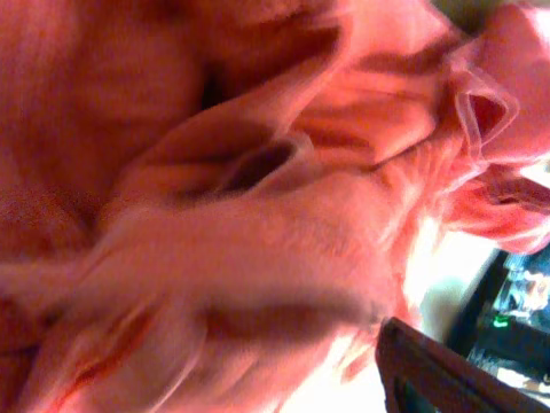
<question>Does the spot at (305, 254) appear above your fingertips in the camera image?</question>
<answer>Yes.</answer>
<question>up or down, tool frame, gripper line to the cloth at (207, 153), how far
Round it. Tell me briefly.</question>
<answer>0.04m up in the tool frame.</answer>
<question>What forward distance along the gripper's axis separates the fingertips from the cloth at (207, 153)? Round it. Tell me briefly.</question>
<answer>About 0.03m.</answer>
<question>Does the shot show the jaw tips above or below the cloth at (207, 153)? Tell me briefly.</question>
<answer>The jaw tips appear below the cloth at (207, 153) in the shot.</answer>
